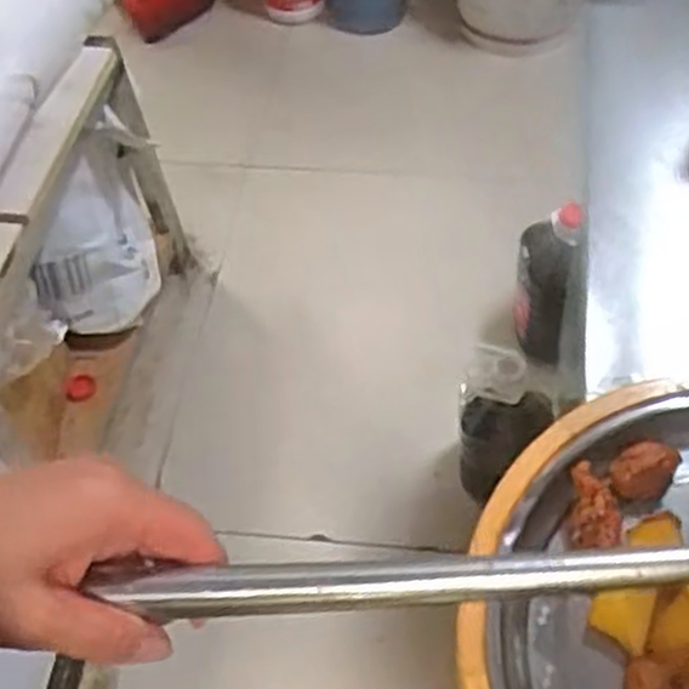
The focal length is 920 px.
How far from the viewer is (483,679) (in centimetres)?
56.0

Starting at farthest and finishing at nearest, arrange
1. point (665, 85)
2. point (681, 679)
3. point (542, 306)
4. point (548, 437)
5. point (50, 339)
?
point (542, 306) > point (50, 339) > point (665, 85) > point (548, 437) > point (681, 679)

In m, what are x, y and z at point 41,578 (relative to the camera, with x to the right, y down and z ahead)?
(-0.112, 0.087, 0.366)

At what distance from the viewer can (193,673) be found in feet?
4.921

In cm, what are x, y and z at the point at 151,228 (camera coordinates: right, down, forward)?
(-37.8, -23.2, 186.6)

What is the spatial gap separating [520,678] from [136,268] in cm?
126.0

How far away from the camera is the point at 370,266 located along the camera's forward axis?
2089mm

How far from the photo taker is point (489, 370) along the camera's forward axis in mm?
1368

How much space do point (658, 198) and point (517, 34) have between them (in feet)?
4.999

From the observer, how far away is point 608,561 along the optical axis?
379mm

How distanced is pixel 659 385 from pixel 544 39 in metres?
1.750

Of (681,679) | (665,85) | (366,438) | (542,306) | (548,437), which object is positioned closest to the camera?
(681,679)

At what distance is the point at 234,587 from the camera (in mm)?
393

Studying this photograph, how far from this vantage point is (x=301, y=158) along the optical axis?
83.76 inches

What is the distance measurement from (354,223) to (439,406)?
0.478 metres

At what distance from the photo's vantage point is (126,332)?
171.3 cm

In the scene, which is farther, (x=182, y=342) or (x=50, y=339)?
(x=182, y=342)

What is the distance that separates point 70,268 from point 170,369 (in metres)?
0.375

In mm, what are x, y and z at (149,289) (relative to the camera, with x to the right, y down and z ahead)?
(-370, -109, 1821)

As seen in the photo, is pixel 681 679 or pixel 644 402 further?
pixel 644 402

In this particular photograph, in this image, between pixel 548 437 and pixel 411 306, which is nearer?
pixel 548 437

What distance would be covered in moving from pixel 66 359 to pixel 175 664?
0.562m

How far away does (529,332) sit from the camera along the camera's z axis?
5.465 feet
